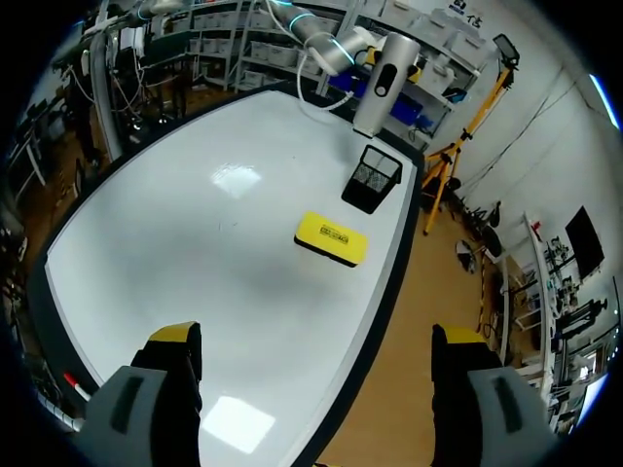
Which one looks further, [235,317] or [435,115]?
[435,115]

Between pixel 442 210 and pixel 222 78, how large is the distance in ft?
10.868

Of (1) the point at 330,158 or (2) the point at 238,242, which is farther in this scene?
(1) the point at 330,158

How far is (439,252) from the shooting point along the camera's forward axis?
158.8cm

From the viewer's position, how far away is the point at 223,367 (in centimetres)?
19.6

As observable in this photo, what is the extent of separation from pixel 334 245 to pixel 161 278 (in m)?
0.261

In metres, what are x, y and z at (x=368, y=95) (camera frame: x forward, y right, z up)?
(0.252, 0.079, 0.218)

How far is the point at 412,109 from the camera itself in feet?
4.500

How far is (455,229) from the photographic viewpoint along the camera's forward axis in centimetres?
186.1

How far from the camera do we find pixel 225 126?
42.1 centimetres

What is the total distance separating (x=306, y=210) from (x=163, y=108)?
7.895ft

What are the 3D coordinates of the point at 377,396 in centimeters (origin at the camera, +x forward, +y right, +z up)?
(86.9, 34.2, -89.6)

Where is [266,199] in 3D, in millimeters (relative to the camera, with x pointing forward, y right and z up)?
(343, -87, 66)

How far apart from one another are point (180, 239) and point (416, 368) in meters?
1.396

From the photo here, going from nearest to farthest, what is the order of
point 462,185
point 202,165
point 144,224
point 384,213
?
point 144,224
point 202,165
point 384,213
point 462,185

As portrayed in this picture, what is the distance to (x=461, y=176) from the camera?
1.904 m

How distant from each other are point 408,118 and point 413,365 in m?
1.918

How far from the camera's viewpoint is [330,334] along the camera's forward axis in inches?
10.16

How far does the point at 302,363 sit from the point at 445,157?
1.775m

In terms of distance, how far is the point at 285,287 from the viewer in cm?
27.6

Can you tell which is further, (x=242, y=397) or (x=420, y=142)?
(x=420, y=142)

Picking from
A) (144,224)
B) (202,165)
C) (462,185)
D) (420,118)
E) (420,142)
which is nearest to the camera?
(144,224)

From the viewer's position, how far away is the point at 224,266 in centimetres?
26.5
